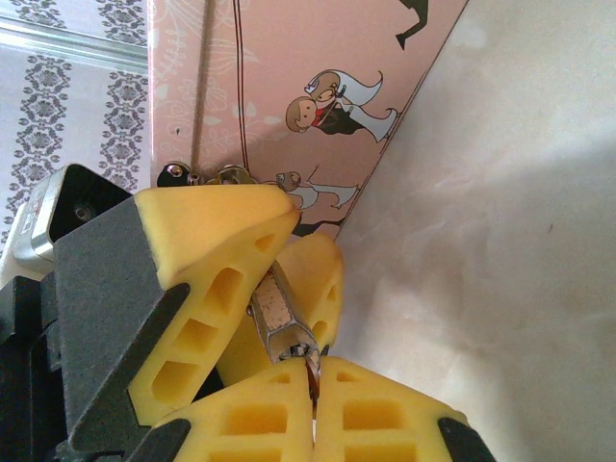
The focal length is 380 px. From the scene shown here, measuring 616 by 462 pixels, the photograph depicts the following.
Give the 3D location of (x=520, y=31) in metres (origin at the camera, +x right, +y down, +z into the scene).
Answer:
(0.050, -0.048, 0.088)

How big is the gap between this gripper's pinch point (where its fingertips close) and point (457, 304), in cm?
4.3

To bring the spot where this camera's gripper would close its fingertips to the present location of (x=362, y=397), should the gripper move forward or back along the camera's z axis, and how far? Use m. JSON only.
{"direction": "back", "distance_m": 0.022}

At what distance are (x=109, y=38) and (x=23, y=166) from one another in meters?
0.284

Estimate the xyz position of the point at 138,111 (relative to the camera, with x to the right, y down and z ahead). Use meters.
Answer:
(-0.336, -0.245, 0.742)

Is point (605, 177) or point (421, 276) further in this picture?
point (421, 276)

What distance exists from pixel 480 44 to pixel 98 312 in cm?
11.5

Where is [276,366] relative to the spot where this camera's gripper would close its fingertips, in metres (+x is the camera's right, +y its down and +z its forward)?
(-0.008, -0.006, -0.009)

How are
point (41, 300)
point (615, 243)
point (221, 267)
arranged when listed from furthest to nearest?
point (41, 300)
point (221, 267)
point (615, 243)

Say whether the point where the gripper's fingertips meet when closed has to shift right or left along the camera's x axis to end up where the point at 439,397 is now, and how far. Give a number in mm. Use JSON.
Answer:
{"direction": "right", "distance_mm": 36}

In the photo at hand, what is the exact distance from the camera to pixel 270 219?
9.3cm

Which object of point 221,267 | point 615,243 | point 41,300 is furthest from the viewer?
point 41,300

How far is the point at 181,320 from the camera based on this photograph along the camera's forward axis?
81 millimetres

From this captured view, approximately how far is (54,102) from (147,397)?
0.805 metres

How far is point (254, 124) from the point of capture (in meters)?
0.132

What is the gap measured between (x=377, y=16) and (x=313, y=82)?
0.027m

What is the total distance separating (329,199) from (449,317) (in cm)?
8.1

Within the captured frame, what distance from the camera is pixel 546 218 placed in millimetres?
78

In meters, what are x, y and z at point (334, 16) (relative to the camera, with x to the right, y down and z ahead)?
(0.007, -0.062, 0.107)

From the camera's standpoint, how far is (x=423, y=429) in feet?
0.199

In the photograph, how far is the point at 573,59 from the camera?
0.246ft

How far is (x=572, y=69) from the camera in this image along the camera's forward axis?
75 mm

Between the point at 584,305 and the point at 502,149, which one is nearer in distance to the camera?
the point at 584,305

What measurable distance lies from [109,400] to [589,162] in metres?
0.104

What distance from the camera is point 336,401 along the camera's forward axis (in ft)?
0.228

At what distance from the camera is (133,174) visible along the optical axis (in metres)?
0.728

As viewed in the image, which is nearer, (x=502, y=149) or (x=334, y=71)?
(x=502, y=149)
